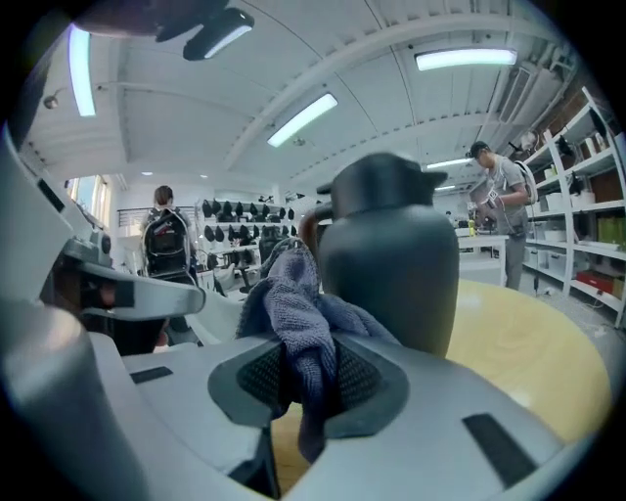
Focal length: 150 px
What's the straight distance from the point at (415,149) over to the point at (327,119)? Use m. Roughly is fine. 2.4 metres
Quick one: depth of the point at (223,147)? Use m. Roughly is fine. 2.1 metres
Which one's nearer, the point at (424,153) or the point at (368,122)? The point at (368,122)
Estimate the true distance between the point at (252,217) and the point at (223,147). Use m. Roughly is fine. 1.5 metres
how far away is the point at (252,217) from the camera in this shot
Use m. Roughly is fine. 2.8 metres
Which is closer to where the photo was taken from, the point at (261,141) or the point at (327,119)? The point at (327,119)
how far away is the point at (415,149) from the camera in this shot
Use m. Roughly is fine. 2.7 metres
